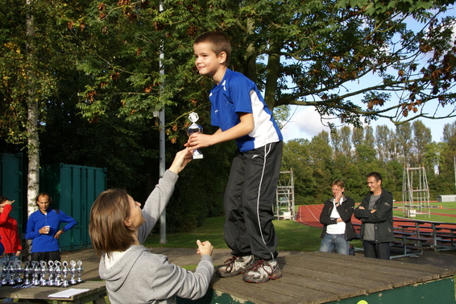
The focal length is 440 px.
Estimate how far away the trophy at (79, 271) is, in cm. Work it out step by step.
Edge pixels: (80, 260), (78, 283)
Real size ≈ 29.1 cm
Apparent size = sqrt((80 - 78)^2 + (283 - 260)^2) = 23 px
Distance = focal length * real size / apparent size = 440 * 29.1 / 23 = 556.7 cm
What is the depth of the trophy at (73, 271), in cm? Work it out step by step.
Edge pixels: (72, 260), (73, 285)
Real size ≈ 31.1 cm
Apparent size = sqrt((73 - 72)^2 + (285 - 260)^2) = 25 px
Distance = focal length * real size / apparent size = 440 * 31.1 / 25 = 547.4 cm
